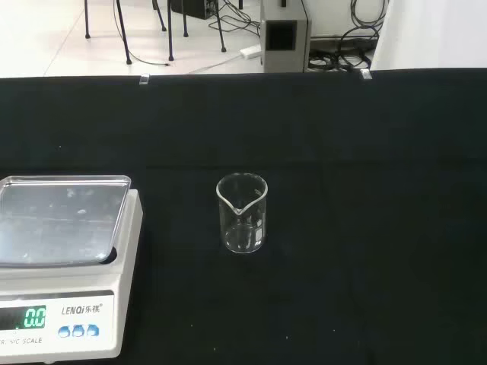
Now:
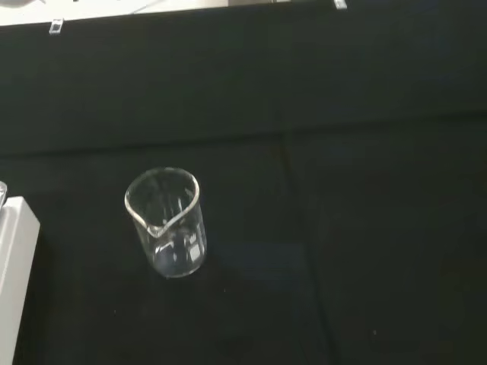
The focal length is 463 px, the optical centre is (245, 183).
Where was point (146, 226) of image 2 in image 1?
[232, 207]
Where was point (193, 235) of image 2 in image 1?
[259, 220]
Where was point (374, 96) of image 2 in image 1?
[390, 142]
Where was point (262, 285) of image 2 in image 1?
[305, 262]
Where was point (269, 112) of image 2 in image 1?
[310, 149]
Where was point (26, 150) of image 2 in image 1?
[128, 164]
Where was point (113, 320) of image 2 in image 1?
[199, 277]
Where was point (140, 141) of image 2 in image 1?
[212, 163]
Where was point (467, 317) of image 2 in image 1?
[456, 292]
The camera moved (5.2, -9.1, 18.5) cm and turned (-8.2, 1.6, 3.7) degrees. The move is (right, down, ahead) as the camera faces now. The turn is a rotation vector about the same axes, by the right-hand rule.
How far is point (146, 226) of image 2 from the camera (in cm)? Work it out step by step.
Match in image 1: (232, 207)
Lens distortion: small
With the camera's turn undone = (232, 207) rotated by (8.2, -1.6, -3.7) degrees = (218, 142)
Shift in y = 142 - 226 = -84 px
Pixels from centre = 142 - 183 = -41 px
Depth = (focal length · move down - pixels from centre · move ahead) / shift = (463 · (-9.1) - (-41) · 18.5) / (-84) = (-4213.3 - (-758.5)) / (-84) = -3454.8 / (-84) = 41.1 cm
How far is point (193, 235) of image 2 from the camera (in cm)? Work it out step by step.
Match in image 1: (259, 220)
Lens distortion: small
With the camera's turn undone = (259, 220) rotated by (8.2, -1.6, -3.7) degrees = (246, 153)
Shift in y = 153 - 235 = -82 px
Pixels from centre = 153 - 183 = -30 px
Depth = (focal length · move down - pixels from centre · move ahead) / shift = (463 · (-9.1) - (-30) · 18.5) / (-82) = (-4213.3 - (-555)) / (-82) = -3658.3 / (-82) = 44.6 cm
